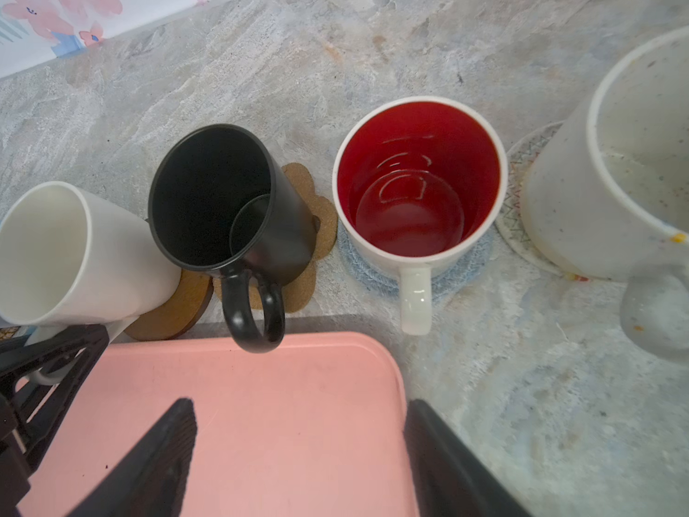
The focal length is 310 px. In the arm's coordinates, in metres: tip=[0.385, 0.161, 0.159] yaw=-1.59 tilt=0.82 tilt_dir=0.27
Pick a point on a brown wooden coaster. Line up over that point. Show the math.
Brown wooden coaster: at (176, 307)
Spot straight below the gripper: (354, 373)
Error right in the image ≈ -0.148 m
Error up in the image ≈ 0.048 m
Image right, in the arm's axes = (cos(yaw), sin(yaw)) = (cos(-1.59), sin(-1.59)) = (-0.019, -1.000)
Image up, in the arm's axes = (-sin(yaw), cos(yaw)) = (1.000, -0.019)
Move = error right · image right + error up · image up = -0.148 · (-0.019, -1.000) + 0.048 · (1.000, -0.019) = (0.051, 0.147) m
New position = tip + move = (0.385, 0.161) + (0.051, 0.147) = (0.436, 0.308) m
Distance to move = √(0.051² + 0.147²) = 0.156 m
Lined up before moving (within 0.02 m)? 0.156 ≥ 0.02, so no
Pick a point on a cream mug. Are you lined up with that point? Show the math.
Cream mug: at (71, 249)
Spot straight below the gripper: (354, 373)
Error right in the image ≈ -0.195 m
Error up in the image ≈ 0.083 m
Image right, in the arm's axes = (cos(yaw), sin(yaw)) = (cos(-1.59), sin(-1.59)) = (-0.019, -1.000)
Image up, in the arm's axes = (-sin(yaw), cos(yaw)) = (1.000, -0.019)
Move = error right · image right + error up · image up = -0.195 · (-0.019, -1.000) + 0.083 · (1.000, -0.019) = (0.087, 0.193) m
New position = tip + move = (0.385, 0.161) + (0.087, 0.193) = (0.472, 0.354) m
Distance to move = √(0.087² + 0.193²) = 0.212 m
Lined up (within 0.02 m)? 0.212 ≥ 0.02, so no
